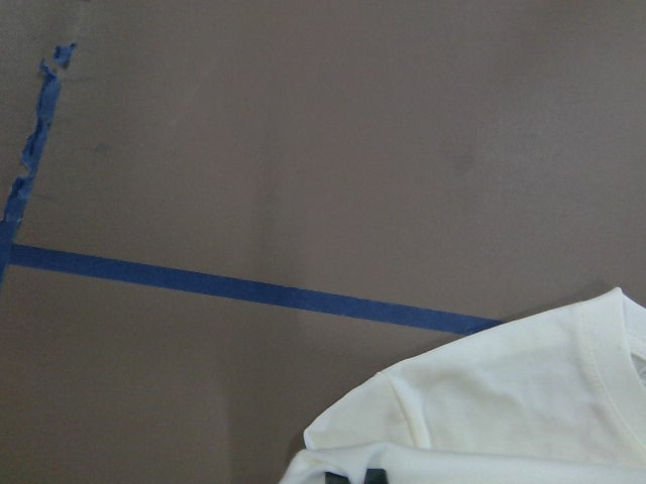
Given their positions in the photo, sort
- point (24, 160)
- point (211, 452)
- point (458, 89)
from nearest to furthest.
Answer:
point (211, 452), point (24, 160), point (458, 89)

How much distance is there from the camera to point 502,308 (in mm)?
239

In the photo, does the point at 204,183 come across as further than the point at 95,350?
Yes

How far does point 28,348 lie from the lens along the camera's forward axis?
217 millimetres

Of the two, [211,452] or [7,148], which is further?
[7,148]

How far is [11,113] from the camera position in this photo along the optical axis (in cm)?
24.1

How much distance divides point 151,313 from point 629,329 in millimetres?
239

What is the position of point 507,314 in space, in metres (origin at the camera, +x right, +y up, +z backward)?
(0.093, -0.035, -0.239)

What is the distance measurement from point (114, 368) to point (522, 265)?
0.21m

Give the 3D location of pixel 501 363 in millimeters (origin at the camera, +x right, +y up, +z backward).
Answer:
(87, -58, -231)

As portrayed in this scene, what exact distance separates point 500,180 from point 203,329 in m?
0.17

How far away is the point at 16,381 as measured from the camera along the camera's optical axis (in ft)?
0.70

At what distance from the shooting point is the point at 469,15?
0.897 ft

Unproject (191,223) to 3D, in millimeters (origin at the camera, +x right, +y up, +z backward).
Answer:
(-66, 11, -236)

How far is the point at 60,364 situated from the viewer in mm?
217

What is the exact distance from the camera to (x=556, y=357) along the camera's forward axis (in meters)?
0.23

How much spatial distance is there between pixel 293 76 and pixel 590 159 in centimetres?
17.2

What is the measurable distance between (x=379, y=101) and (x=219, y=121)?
0.09 m

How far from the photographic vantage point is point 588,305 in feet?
0.78

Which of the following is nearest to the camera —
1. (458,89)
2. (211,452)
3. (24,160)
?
(211,452)

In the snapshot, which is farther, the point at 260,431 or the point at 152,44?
the point at 152,44

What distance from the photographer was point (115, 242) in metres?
0.23

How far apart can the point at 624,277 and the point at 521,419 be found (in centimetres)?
9.6
